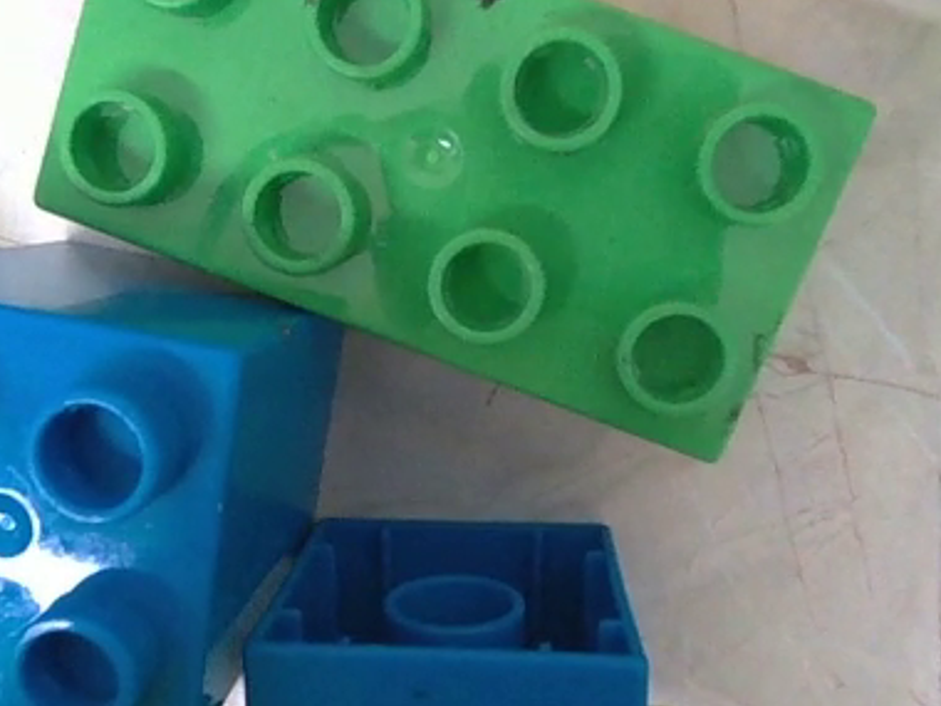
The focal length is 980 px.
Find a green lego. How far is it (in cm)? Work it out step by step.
Pixel: (444, 152)
Edges: (83, 19), (795, 284)
Span in the image = sqrt((795 - 83)^2 + (284 - 19)^2) = 760 px
Actual span ≈ 6.1 cm
Distance from the camera = focal length * actual span / span in the image = 980 * 6.1 / 760 = 7.9 cm
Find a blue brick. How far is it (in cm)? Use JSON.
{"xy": [449, 672], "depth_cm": 7.3}
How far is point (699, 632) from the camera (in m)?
0.105
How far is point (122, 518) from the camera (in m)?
0.063
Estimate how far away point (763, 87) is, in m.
0.075
